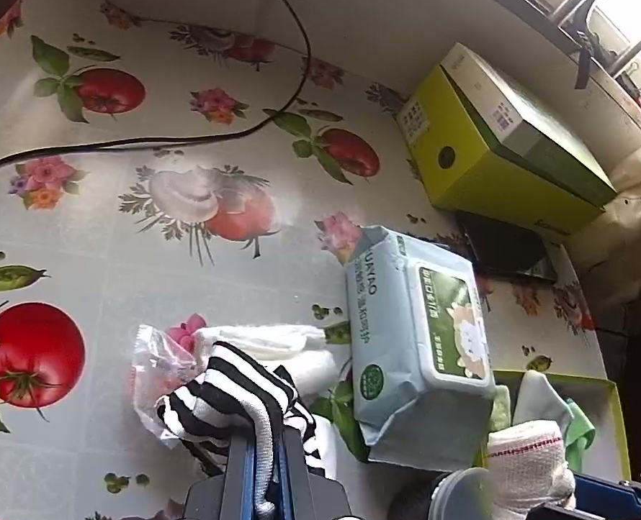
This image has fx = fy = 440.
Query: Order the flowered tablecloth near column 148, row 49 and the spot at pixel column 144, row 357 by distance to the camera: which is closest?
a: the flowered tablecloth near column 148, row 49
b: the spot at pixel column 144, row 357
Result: b: the spot at pixel column 144, row 357
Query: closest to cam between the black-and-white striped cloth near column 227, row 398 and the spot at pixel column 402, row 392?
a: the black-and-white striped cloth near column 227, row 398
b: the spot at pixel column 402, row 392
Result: a: the black-and-white striped cloth near column 227, row 398
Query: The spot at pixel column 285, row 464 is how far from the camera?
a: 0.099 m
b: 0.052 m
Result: a: 0.099 m
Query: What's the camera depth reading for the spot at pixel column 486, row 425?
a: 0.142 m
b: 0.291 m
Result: b: 0.291 m
